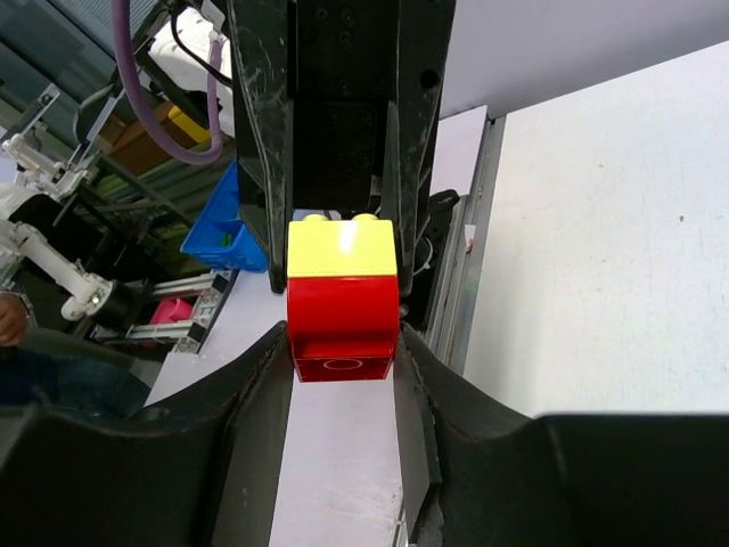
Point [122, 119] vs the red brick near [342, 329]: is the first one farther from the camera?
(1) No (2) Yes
2
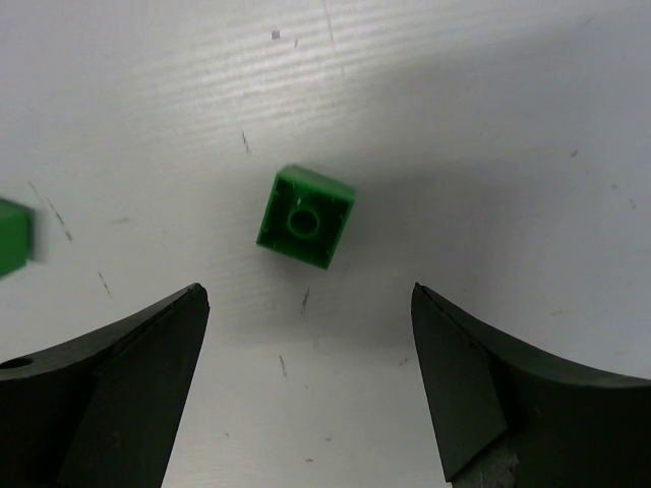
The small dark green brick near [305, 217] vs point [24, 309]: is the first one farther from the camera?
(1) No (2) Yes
1
